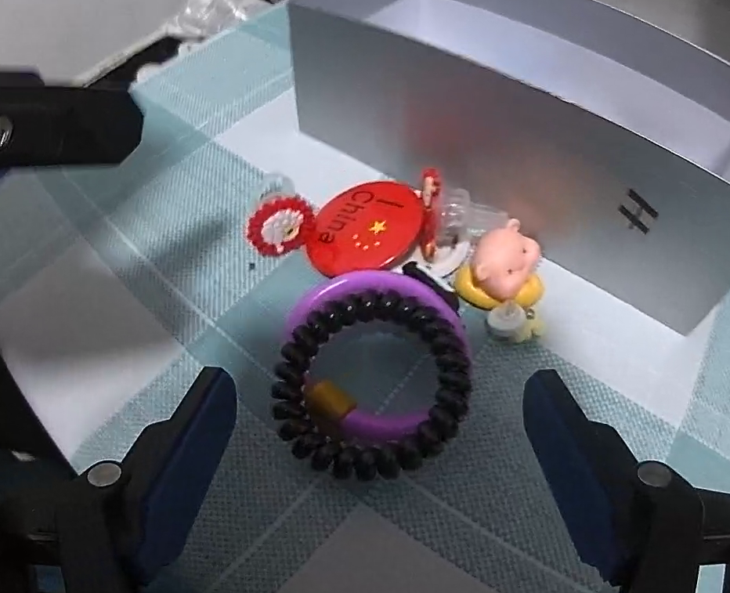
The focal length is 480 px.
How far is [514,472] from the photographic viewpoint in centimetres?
12.6

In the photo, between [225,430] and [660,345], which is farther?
[660,345]

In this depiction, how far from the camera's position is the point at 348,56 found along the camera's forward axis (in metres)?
0.153

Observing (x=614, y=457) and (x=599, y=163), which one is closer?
(x=614, y=457)

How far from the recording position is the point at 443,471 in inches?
4.99

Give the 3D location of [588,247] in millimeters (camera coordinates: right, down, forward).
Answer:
(75, -15, 149)

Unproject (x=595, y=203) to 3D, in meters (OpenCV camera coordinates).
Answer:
(0.071, -0.027, 0.135)

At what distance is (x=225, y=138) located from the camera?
0.201 metres

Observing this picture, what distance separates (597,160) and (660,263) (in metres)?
0.041

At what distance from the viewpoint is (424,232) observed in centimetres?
15.3

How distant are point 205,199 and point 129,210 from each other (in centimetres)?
3.3

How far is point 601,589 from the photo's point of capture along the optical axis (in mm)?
104

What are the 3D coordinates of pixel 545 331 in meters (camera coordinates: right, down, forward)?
(0.058, 0.012, 0.149)

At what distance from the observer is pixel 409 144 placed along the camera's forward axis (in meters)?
0.168

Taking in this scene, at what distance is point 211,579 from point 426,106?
157 mm

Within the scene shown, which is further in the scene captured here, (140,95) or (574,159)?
(140,95)

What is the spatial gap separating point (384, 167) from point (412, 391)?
9.2 cm

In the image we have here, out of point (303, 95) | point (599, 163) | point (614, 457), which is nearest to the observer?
point (614, 457)

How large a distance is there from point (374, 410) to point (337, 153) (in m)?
0.110

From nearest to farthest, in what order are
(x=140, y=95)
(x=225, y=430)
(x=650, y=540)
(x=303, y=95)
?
(x=650, y=540) < (x=225, y=430) < (x=303, y=95) < (x=140, y=95)

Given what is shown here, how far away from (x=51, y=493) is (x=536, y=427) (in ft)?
0.319

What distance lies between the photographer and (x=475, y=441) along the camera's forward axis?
131 mm

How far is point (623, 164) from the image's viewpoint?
0.119 meters
